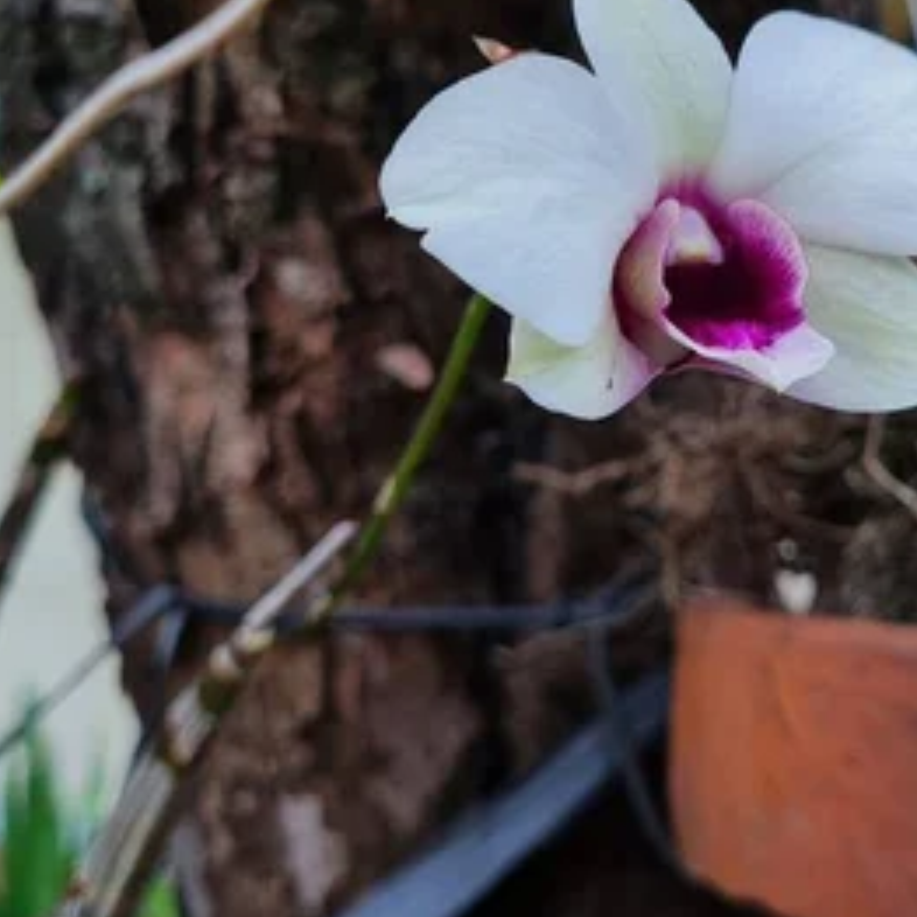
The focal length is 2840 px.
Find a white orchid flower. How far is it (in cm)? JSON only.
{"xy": [705, 204], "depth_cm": 29.3}
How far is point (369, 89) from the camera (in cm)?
39.6
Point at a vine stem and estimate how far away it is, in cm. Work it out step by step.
Pixel: (411, 456)
Edge pixels: (316, 624), (488, 302)
Apparent size = sqrt((488 - 316)^2 + (624 - 302)^2) = 365 px
Real size ≈ 4.1 cm
Distance from the camera = focal length * real size / apparent size = 2840 * 4.1 / 365 = 31.9 cm
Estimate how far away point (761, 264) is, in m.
0.289
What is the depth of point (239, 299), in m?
0.400
